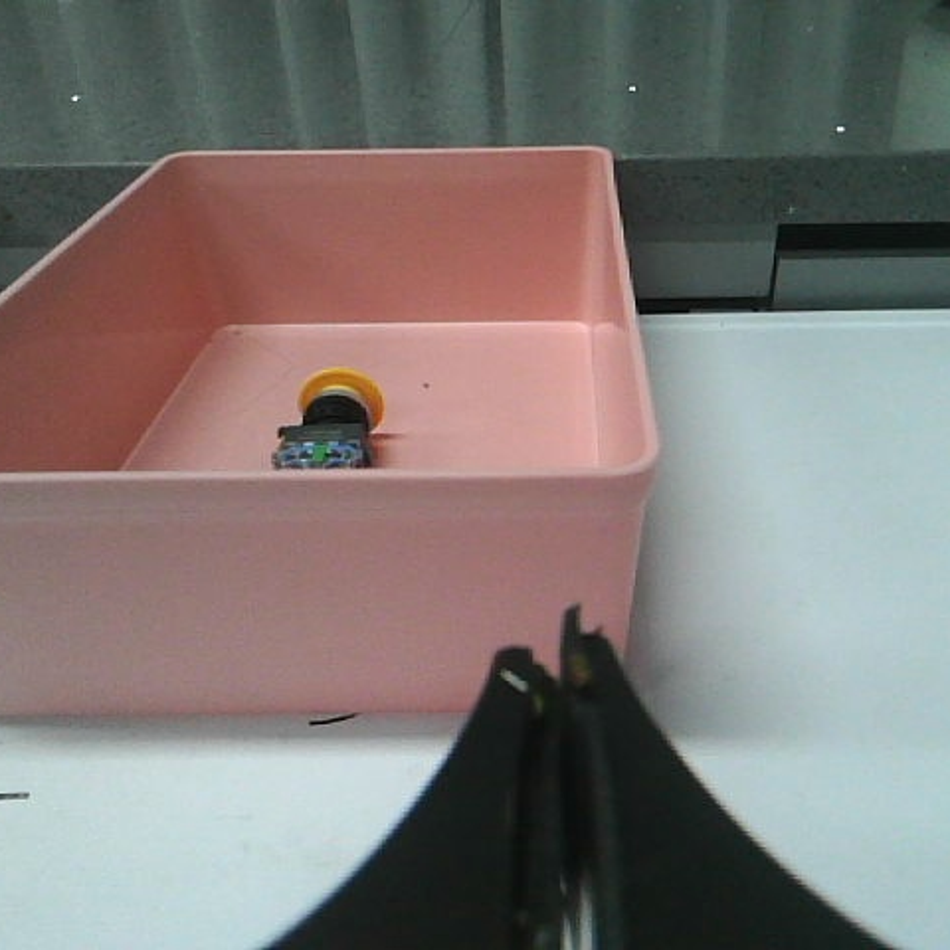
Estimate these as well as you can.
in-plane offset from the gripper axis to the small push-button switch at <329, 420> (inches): left: 3.8, then down: 2.6
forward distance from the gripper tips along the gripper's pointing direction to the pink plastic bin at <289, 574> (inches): 6.1
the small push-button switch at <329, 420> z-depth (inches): 16.7
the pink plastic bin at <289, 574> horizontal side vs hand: left
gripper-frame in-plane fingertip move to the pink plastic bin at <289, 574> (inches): left: 3.0, then down: 2.4
